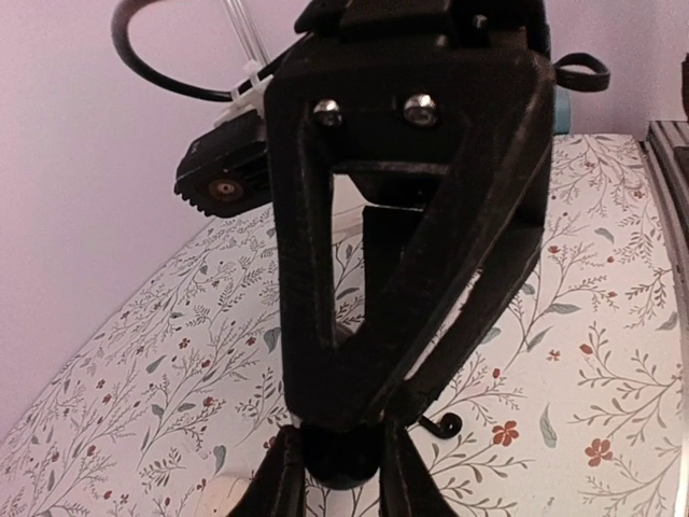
In this image, the depth of the point at <81, 246> is roughly 0.48 meters.
Between the point at <309, 187> and the point at <641, 333>, the distance is 0.27 meters.
The z-distance from the camera to the point at <97, 287> is 0.51 meters.
Taking depth into account, the point at <81, 246> and the point at <39, 250> are 0.07 meters apart.
Of the point at <39, 250> and the point at <509, 442>, nearest the camera position is the point at <509, 442>.
